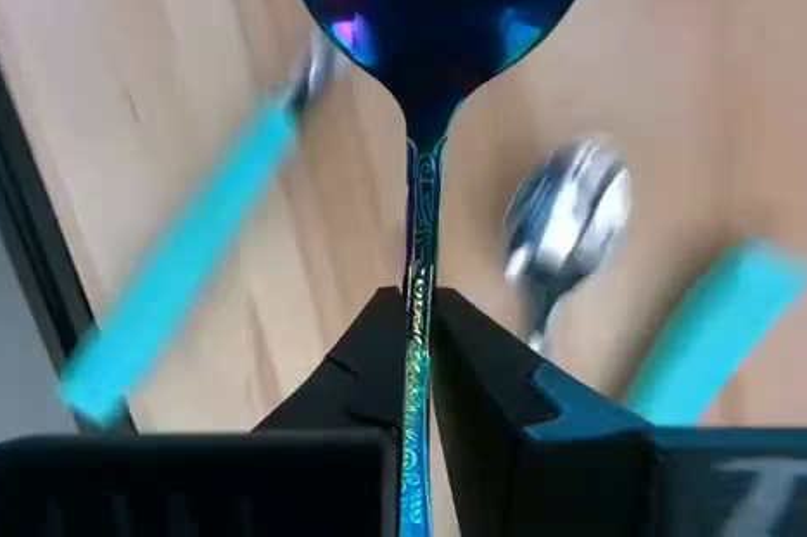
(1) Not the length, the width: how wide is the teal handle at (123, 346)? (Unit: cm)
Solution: Roughly 1.7cm
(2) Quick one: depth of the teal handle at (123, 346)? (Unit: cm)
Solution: Roughly 15.6cm
